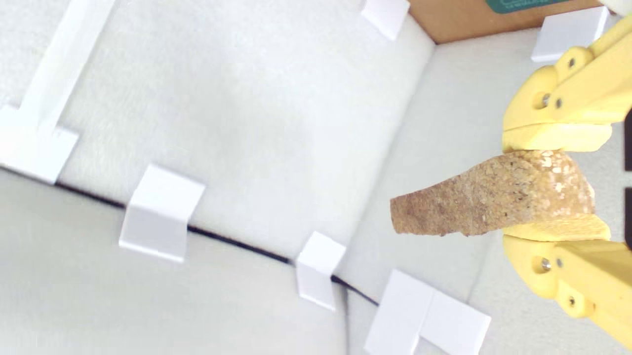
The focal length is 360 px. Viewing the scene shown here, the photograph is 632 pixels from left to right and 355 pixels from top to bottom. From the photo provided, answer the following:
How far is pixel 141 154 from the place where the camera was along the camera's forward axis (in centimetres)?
44.3

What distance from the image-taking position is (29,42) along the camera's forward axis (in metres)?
0.355

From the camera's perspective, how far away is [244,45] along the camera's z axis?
47.2 cm

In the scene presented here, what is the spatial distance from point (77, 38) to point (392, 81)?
44.3cm

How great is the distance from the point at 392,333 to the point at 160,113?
0.432 metres

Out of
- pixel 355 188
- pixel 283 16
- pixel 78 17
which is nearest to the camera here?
pixel 78 17

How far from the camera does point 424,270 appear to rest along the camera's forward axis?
535 mm

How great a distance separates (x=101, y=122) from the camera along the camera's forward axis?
1.345ft

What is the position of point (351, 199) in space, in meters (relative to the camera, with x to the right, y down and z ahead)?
(0.080, 0.022, 0.629)

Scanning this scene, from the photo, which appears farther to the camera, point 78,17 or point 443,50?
point 443,50

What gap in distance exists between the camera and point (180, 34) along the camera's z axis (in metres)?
0.430

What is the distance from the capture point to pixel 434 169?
1.862 feet

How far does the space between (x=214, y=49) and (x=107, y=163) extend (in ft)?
0.610

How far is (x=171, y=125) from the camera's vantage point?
45.1cm

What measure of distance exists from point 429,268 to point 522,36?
36.4 centimetres

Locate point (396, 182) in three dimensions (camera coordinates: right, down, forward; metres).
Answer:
(0.154, -0.008, 0.617)

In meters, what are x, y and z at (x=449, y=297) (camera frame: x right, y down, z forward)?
(0.192, 0.148, 0.495)

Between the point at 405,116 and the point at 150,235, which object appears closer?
the point at 150,235

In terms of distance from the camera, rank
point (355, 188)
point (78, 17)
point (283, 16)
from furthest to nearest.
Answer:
point (355, 188)
point (283, 16)
point (78, 17)

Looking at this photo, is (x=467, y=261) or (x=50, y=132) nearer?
(x=50, y=132)

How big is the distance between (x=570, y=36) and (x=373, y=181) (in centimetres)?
33.5

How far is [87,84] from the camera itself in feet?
1.290

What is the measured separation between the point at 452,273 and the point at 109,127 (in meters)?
0.466
